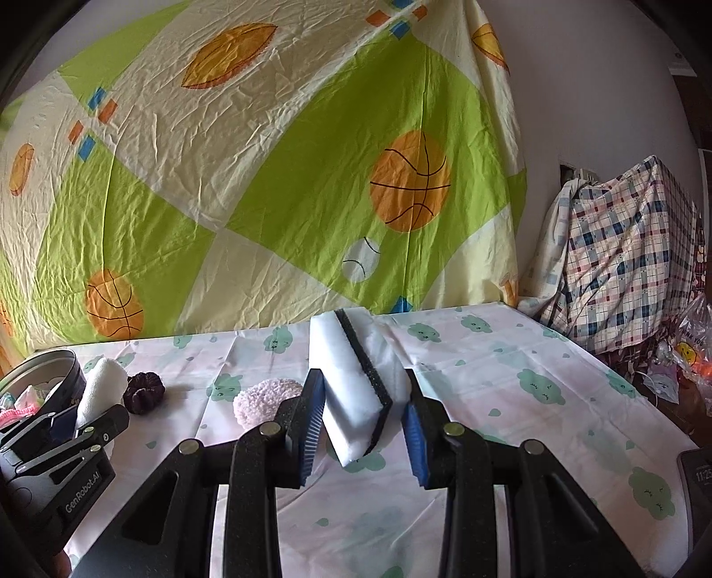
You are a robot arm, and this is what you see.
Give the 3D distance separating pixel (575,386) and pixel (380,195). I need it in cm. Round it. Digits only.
37
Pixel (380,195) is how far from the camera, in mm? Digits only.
386
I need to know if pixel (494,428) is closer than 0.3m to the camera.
Yes.
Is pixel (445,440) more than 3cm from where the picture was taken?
Yes.
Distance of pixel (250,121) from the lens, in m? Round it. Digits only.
0.30
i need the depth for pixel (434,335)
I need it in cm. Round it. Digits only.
38
